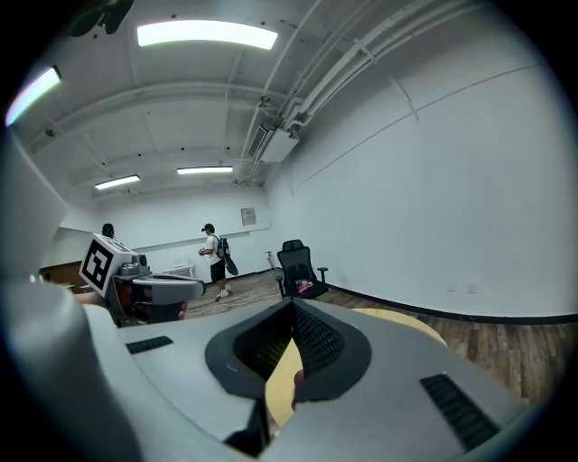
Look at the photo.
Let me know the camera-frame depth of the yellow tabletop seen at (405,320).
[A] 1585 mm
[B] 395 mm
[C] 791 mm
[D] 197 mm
B
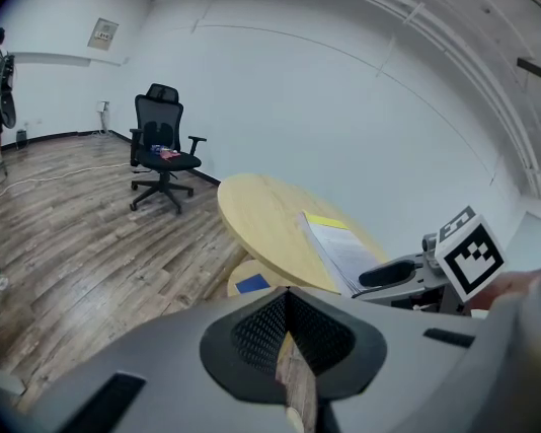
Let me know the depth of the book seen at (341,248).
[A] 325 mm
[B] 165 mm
A
